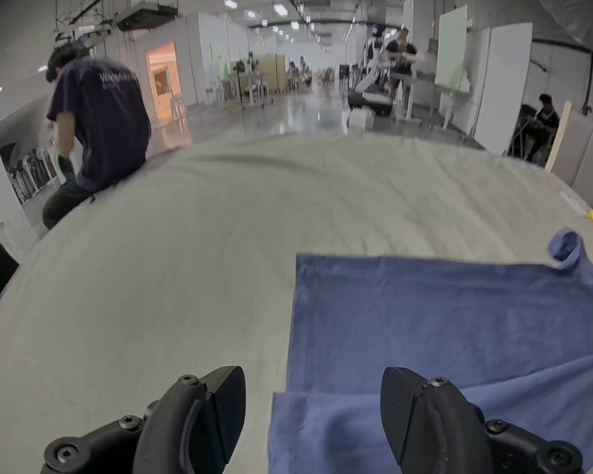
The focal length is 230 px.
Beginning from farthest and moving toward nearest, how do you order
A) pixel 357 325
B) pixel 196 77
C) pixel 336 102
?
pixel 196 77
pixel 336 102
pixel 357 325

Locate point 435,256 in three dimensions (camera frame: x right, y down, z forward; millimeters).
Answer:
(198, 23, 295)

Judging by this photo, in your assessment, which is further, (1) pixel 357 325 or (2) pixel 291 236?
(2) pixel 291 236

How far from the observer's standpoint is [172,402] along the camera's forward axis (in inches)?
2.29

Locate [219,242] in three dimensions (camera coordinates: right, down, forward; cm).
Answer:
(-12.0, 0.7, 35.4)

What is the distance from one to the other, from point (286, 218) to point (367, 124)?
2.810m

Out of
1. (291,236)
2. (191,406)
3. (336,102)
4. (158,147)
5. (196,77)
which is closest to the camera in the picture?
(191,406)

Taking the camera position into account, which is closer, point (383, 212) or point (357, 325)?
point (357, 325)

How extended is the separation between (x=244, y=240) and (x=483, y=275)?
0.358m

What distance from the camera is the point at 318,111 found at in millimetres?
3743

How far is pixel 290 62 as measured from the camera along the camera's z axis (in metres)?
5.125

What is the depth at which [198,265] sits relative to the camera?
0.318 metres

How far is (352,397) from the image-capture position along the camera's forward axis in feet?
0.559

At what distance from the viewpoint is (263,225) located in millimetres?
376

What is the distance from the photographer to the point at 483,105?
2.154 meters

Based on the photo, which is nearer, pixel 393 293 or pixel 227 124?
pixel 393 293

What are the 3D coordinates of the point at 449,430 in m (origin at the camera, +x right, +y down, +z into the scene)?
(0.044, 0.056, 0.042)

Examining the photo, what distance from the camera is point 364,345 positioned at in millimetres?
209

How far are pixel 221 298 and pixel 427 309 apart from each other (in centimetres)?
24.6

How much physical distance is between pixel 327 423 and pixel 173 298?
0.237m

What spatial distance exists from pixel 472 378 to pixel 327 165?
50.9 cm

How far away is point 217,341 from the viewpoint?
0.740 ft

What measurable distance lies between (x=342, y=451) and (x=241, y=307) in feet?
0.609
